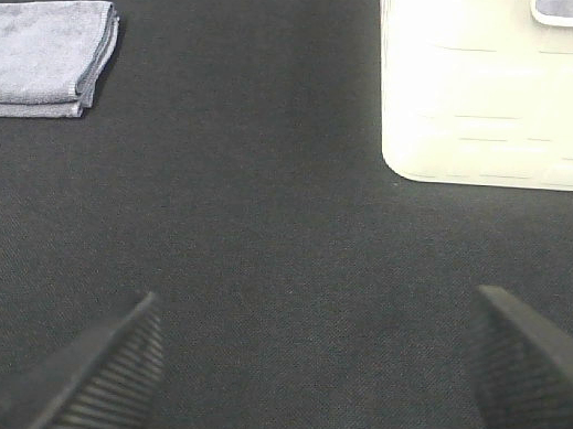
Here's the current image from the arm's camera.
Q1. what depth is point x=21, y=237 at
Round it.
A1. 0.43 meters

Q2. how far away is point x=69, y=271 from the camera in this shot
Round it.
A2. 0.42 meters

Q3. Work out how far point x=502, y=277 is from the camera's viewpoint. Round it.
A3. 0.41 meters

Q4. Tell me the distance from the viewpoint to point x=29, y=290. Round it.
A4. 0.41 meters

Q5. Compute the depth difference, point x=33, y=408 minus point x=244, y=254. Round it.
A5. -0.34 meters

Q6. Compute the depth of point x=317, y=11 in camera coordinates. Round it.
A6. 0.60 meters

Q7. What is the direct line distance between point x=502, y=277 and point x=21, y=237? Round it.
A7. 0.36 meters

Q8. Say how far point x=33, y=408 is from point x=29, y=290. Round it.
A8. 0.36 meters

